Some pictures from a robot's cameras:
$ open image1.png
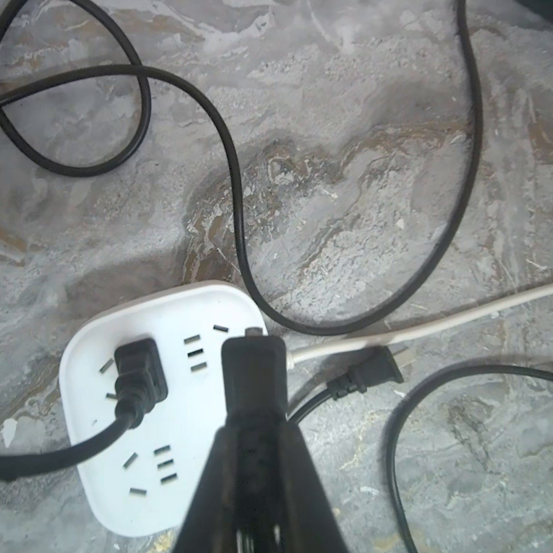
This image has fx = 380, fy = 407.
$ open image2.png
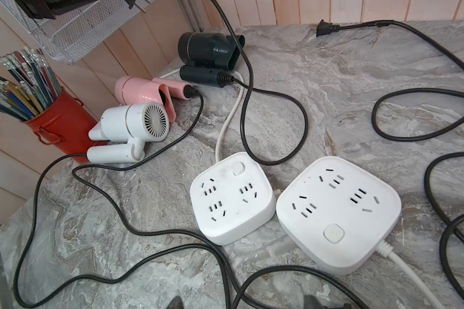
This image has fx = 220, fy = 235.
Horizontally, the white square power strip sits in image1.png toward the left.
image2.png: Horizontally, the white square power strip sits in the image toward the right.
